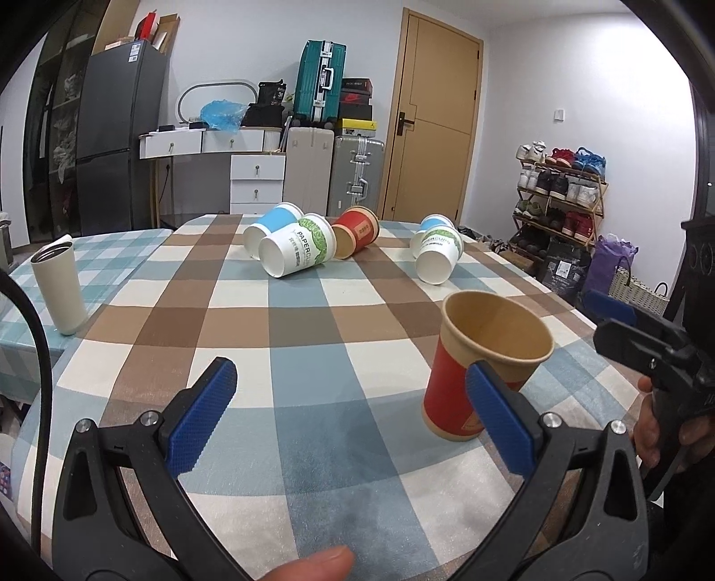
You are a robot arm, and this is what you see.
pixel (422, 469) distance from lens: 142 millimeters
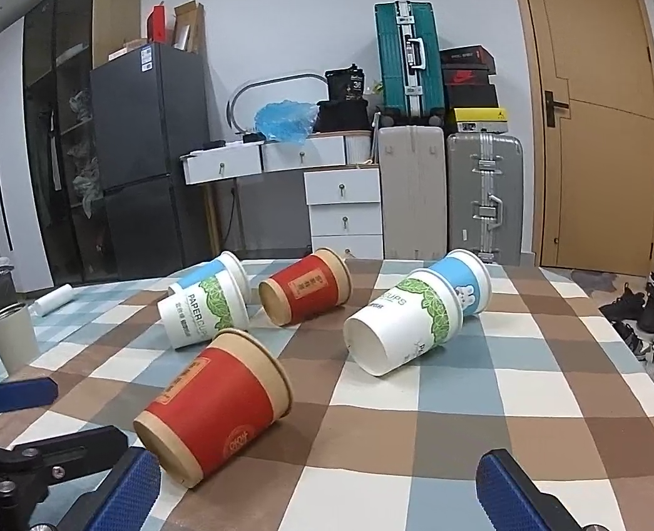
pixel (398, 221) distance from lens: 1798 millimeters
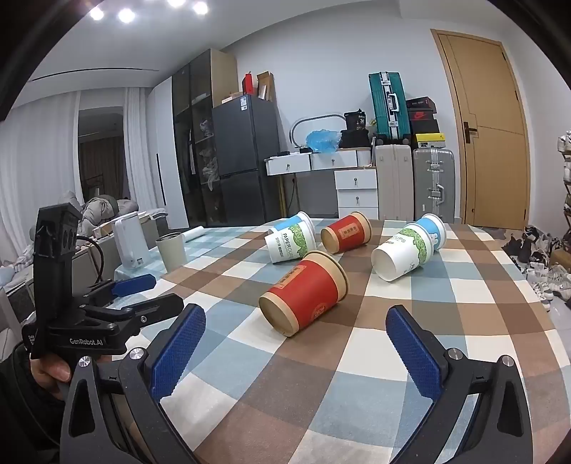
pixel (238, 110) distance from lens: 2033 millimeters
